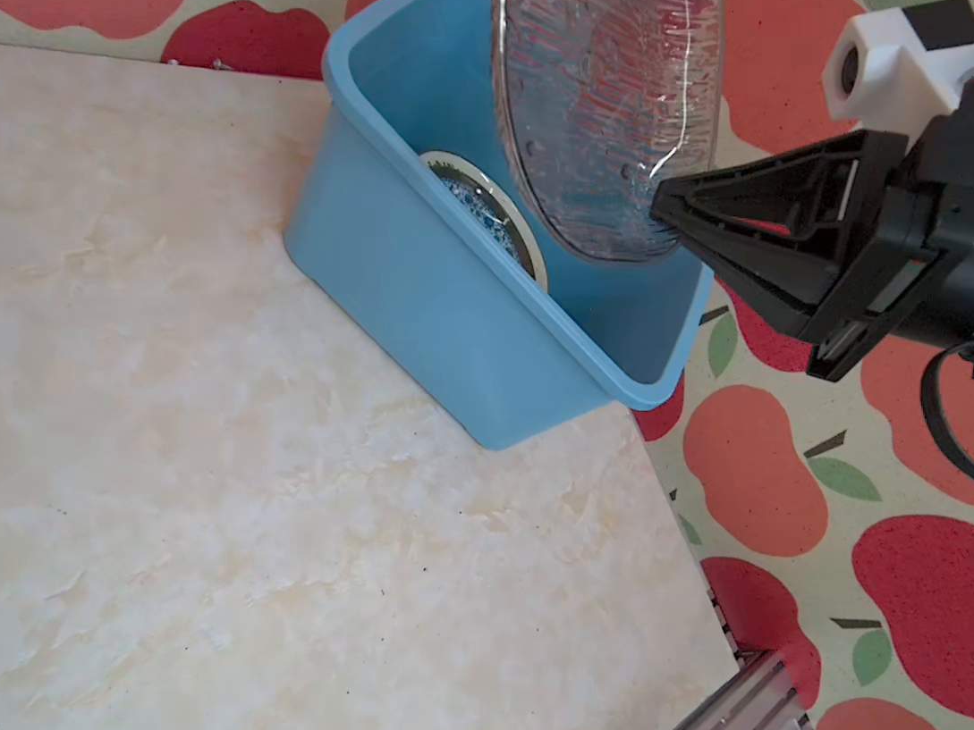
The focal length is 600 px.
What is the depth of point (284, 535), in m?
0.460
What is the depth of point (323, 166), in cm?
44.5
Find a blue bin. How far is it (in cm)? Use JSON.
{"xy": [522, 356], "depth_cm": 45.1}
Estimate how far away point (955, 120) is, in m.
0.203
